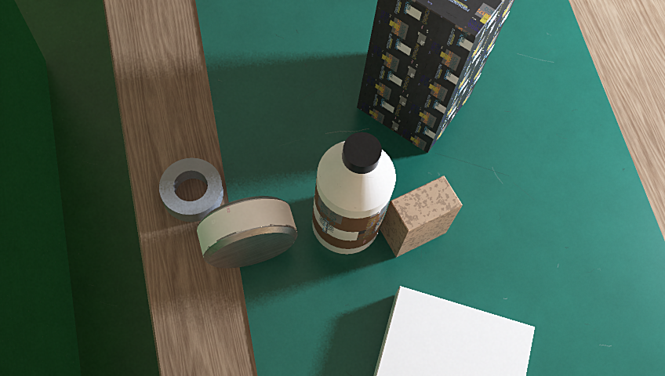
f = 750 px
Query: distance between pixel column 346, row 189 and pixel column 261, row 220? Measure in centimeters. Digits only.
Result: 8.1
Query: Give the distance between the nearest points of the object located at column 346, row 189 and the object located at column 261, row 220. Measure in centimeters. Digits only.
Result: 2.1
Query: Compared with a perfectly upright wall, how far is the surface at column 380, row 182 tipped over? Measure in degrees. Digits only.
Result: 32
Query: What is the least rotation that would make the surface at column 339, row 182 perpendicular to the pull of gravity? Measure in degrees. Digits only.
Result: 58
